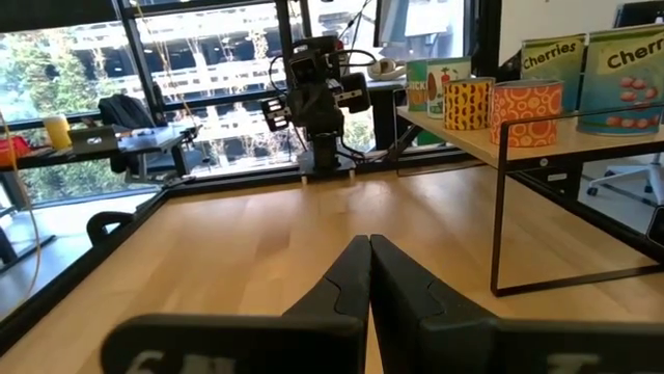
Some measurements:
In three-dimensional space, how far apart are the point at x=136, y=185 and the point at x=125, y=295? A rough figure will do. Say it as you would aloud.
=> three hundred thirty-six centimetres
So how far away from us is the point at x=265, y=156 in this picture? A rough figure will do. Say it as you would aloud.
=> three hundred thirty-two centimetres
What's the range from the camera to the point at x=287, y=300? A rough figure will do. Say it as you would aloud.
=> thirty-eight centimetres
What is the distance between the camera and the point at x=136, y=185? A rough figure will do. Say it as you would aloud.
=> three hundred thirty-one centimetres
what depth is the point at x=127, y=187 at
A rough figure will do. Say it as you would aloud.
=> three hundred thirty-eight centimetres
